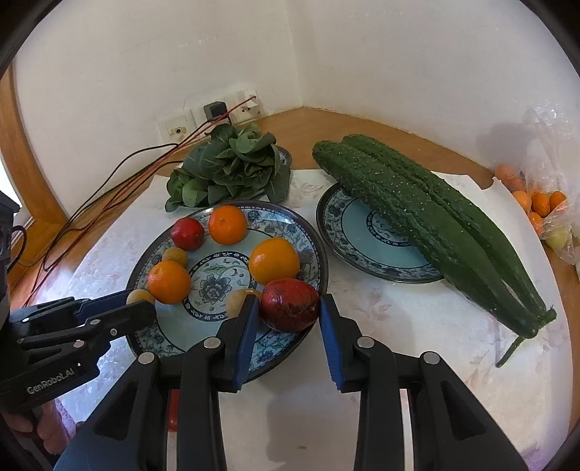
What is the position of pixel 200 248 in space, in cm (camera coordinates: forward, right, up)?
(20.1, -8.6, -0.5)

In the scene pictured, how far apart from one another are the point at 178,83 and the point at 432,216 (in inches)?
22.43

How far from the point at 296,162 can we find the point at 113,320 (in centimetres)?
30.1

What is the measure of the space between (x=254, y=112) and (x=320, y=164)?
42.2cm

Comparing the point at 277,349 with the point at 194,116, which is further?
the point at 194,116

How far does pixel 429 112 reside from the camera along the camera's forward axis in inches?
12.11

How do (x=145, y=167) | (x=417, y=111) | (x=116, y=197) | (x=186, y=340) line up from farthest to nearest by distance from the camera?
(x=145, y=167)
(x=116, y=197)
(x=417, y=111)
(x=186, y=340)

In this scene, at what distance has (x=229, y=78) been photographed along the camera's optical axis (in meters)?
0.439

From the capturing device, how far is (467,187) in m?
0.205

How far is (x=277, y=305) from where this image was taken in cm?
11.1

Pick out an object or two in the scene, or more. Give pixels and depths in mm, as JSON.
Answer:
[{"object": "dark red fruit", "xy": [290, 303], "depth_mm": 110}]

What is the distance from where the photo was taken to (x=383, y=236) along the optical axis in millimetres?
182

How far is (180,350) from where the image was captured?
13.1cm

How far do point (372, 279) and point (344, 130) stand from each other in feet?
1.165

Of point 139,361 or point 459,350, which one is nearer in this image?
point 139,361

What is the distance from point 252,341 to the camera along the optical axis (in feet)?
0.313

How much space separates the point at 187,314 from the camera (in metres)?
0.153

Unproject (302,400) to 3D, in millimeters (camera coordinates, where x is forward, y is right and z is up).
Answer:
(107, 7, -92)
